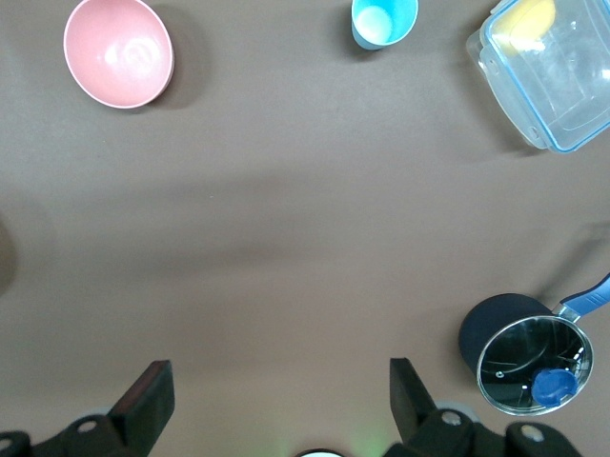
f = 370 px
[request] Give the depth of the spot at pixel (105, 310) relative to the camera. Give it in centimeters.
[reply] 61 cm
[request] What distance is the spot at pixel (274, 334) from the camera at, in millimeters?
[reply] 623 mm
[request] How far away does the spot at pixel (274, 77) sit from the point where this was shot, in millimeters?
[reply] 521 mm
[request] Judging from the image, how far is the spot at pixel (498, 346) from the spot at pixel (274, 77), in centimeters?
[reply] 53 cm
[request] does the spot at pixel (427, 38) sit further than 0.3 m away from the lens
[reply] yes
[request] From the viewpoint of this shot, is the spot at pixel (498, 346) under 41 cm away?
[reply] no
